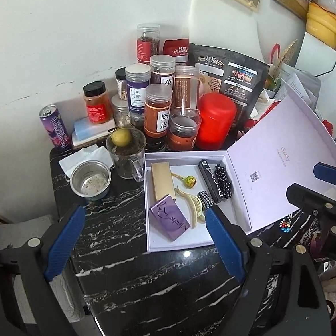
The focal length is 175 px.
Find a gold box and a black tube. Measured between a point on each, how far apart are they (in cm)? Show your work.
Gold box: at (162, 180), depth ~ 39.7 cm
Black tube: at (210, 179), depth ~ 40.9 cm
Gap across the image ~ 12.0 cm
Depth gap = 40.9 - 39.7 = 1.2 cm
Total distance = sqrt(gap across the image**2 + depth gap**2) = sqrt(12.0**2 + 1.2**2) = 12.1 cm
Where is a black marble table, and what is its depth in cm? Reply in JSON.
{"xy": [115, 236], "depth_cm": 35.8}
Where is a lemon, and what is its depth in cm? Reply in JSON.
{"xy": [121, 137], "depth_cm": 47.2}
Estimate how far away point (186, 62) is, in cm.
46.7
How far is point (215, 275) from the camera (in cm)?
29.4
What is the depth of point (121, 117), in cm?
49.3
